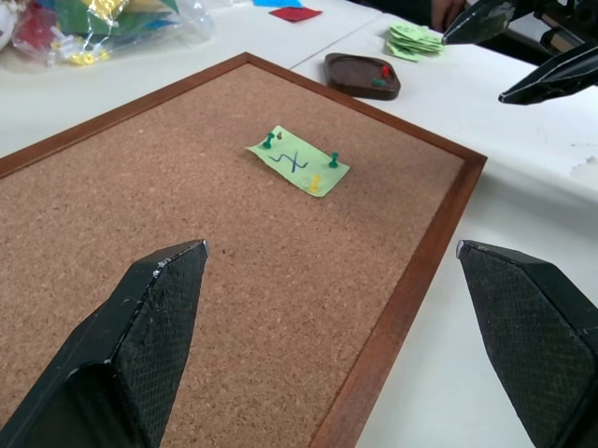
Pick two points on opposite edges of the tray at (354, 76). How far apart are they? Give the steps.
Real size ≈ 9.4 cm
Opposite edges: (322, 72), (399, 82)
Apparent size = sqrt((399 - 322)^2 + (82 - 72)^2) = 78 px
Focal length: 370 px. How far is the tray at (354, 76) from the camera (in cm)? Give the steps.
Depth = focal length * real size / apparent size = 370 * 9.4 / 78 = 44.6 cm
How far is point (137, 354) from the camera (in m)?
0.064
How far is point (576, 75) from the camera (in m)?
0.198
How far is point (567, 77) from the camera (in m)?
0.199
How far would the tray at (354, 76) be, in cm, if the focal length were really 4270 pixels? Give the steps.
Depth = focal length * real size / apparent size = 4270 * 9.4 / 78 = 514.6 cm
